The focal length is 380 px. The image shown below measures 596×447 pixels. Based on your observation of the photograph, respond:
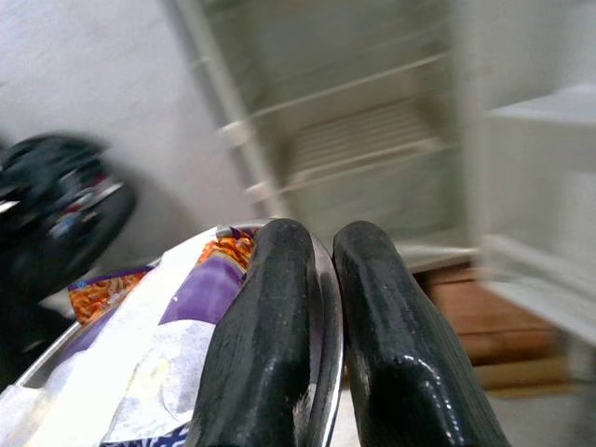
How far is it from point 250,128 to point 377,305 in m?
0.690

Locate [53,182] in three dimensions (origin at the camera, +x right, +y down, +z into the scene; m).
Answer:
(-0.656, -0.103, 1.007)

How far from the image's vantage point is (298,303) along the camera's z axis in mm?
64

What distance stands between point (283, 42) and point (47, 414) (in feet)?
3.041

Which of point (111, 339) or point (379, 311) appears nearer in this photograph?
point (379, 311)

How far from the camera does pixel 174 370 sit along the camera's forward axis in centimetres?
9.9

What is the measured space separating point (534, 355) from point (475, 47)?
716 mm

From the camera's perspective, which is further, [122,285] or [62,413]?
[122,285]

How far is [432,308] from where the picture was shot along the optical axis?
0.066 meters

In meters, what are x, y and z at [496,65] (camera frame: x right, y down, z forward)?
(0.257, -0.199, 0.478)

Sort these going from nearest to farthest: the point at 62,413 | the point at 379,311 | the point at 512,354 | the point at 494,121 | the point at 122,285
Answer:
the point at 379,311, the point at 62,413, the point at 122,285, the point at 494,121, the point at 512,354

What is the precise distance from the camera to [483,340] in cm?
83.4

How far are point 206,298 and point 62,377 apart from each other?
54mm

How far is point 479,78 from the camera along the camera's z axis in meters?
0.486

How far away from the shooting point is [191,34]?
582mm

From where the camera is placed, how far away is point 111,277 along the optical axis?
0.547 feet

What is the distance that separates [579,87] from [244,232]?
1.664 ft

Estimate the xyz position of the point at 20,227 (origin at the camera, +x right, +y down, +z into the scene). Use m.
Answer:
(-0.642, 0.015, 0.870)

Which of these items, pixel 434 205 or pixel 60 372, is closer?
pixel 60 372

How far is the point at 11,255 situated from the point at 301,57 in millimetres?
818

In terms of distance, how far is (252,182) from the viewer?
0.730m

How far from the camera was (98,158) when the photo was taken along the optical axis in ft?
3.638

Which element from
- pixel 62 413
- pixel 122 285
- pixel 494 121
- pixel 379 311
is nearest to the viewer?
pixel 379 311
